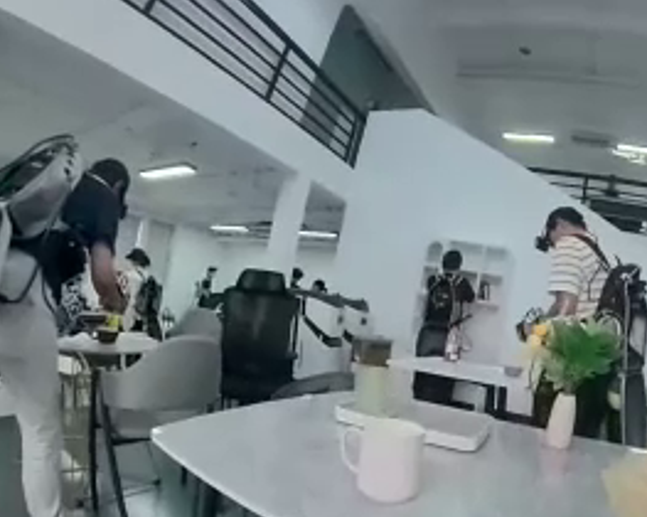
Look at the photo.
(1) Tell me which of the surface at (x=478, y=148) and the surface at (x=414, y=28) is more distant from the lens.
(A) the surface at (x=414, y=28) (B) the surface at (x=478, y=148)
Solution: (A) the surface at (x=414, y=28)
(2) Check whether the surface at (x=215, y=67) lies at a greater depth than the surface at (x=210, y=318).
(A) No (B) Yes
Solution: (B) Yes
(3) Which of these is closer to the viewer: the surface at (x=515, y=382) or the surface at (x=463, y=151)?
(A) the surface at (x=463, y=151) (B) the surface at (x=515, y=382)
Solution: (B) the surface at (x=515, y=382)
(4) Work out how far the surface at (x=537, y=30) is from the camera's viewpoint.
(A) 28.0 feet (B) 14.2 feet
Solution: (B) 14.2 feet
